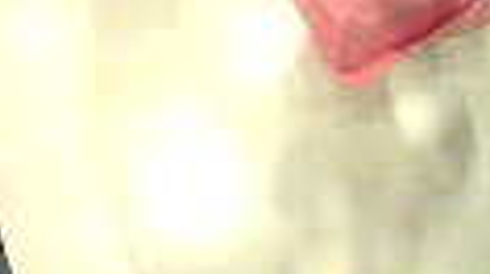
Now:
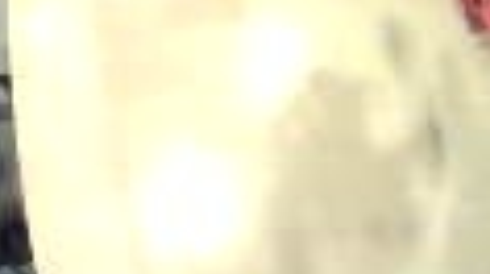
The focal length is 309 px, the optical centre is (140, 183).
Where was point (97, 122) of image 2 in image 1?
[47, 141]
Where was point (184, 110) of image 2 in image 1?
[124, 123]
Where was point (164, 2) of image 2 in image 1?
[94, 12]
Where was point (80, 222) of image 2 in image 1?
[46, 238]
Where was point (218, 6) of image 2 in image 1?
[146, 10]
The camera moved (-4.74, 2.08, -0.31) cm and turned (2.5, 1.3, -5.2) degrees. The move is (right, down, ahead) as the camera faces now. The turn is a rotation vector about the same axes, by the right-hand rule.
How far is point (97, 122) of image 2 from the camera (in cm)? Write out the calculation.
In image 1: (47, 141)
Lens distortion: small
Without the rotation = (47, 141) rotated by (-2.5, -1.3, 5.2) degrees = (43, 146)
Shift in x = 43 - 97 = -54 px
Pixels from centre = 43 - 140 = -97 px
Depth = (focal length * move right - pixels from centre * move ahead) / shift = (309 * (-4.74) - (-97) * (-0.31)) / (-54) = (-1464.66 - 30.07) / (-54) = -1494.73 / (-54) = 27.7 cm
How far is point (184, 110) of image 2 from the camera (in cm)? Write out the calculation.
In image 1: (124, 123)
Lens distortion: small
Without the rotation = (124, 123) rotated by (-2.5, -1.3, 5.2) degrees = (122, 135)
Shift in x = 122 - 184 = -62 px
Pixels from centre = 122 - 140 = -18 px
Depth = (focal length * move right - pixels from centre * move ahead) / shift = (309 * (-4.74) - (-18) * (-0.31)) / (-62) = (-1464.66 - 5.58) / (-62) = -1470.24 / (-62) = 23.7 cm
